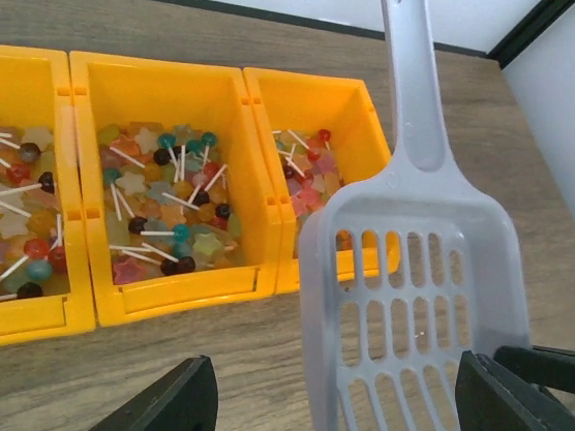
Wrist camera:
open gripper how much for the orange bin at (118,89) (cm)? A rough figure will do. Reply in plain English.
Probably around 12 cm.
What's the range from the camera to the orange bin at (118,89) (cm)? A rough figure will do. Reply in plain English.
Its depth is about 30 cm.
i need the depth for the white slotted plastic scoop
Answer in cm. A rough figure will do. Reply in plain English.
I'd estimate 14 cm.
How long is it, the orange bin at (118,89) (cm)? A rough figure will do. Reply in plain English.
Maybe 18 cm.
